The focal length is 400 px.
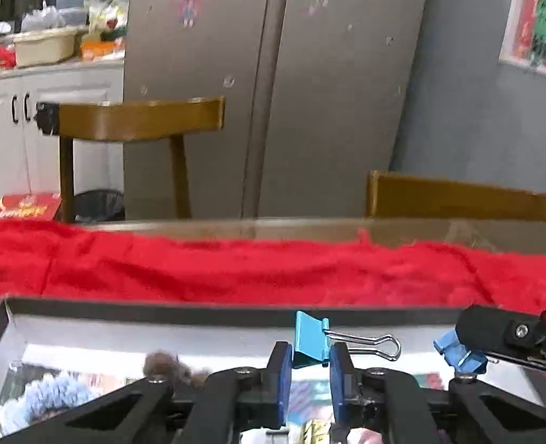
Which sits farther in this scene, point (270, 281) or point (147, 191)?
point (147, 191)

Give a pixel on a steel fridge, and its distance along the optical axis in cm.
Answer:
[280,56], 114.9 cm

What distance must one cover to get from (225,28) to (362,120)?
1.799 feet

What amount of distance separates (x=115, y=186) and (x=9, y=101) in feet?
1.95

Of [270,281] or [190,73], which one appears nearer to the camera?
[270,281]

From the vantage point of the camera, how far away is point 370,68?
122.4 centimetres

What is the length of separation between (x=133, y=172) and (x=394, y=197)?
3.077ft

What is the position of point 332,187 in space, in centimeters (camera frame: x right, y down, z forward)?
(20.6, -12.2, 140.0)

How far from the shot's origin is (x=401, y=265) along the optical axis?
33.4 cm

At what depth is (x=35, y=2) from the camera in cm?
150.1

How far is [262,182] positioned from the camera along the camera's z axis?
1.33 metres

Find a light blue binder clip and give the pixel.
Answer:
[312, 337]

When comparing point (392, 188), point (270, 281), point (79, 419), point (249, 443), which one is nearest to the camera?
point (79, 419)

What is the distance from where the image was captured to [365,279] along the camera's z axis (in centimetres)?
31.5

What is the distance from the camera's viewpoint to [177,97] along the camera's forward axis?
1139 millimetres

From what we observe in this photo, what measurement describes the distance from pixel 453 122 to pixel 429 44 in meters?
0.32

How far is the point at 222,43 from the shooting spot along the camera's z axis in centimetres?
109.4

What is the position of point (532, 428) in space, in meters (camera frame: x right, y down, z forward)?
(0.055, 0.043, 0.064)

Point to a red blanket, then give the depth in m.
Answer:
(205, 265), 0.304 m

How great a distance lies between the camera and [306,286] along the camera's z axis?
0.30m
